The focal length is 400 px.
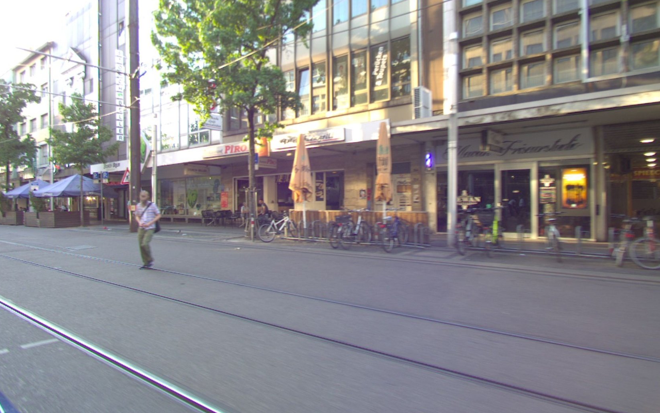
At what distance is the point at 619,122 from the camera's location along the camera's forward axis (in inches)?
464

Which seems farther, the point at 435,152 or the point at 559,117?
the point at 435,152

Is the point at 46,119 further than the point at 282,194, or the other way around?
the point at 46,119

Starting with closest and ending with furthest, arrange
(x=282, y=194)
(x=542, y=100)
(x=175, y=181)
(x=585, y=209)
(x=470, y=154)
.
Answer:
(x=542, y=100) < (x=585, y=209) < (x=470, y=154) < (x=282, y=194) < (x=175, y=181)

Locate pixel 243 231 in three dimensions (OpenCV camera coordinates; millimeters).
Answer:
(-3948, 1105, 17936)

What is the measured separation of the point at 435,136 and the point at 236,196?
11791 millimetres

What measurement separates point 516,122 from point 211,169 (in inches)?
661

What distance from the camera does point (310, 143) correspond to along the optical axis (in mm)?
14542

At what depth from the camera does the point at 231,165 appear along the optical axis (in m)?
21.4

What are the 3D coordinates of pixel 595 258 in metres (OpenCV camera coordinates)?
(5.76, 1.09, 9.02)

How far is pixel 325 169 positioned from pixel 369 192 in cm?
239

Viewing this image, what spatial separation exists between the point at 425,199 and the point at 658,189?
20024mm

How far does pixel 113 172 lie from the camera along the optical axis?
24.3 metres

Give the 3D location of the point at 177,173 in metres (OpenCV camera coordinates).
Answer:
(-9.82, -2.07, 25.00)

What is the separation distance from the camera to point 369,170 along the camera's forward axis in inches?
655

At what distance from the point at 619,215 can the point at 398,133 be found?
6058mm

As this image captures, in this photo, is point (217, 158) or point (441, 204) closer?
point (441, 204)

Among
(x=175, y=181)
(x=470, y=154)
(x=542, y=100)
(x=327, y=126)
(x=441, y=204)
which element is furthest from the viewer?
(x=175, y=181)

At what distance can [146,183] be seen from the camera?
2722 centimetres

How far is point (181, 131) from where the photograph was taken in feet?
80.3

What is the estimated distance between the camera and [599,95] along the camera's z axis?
9.60 meters

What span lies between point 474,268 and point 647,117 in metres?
7.31

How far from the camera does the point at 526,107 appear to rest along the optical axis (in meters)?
10.5
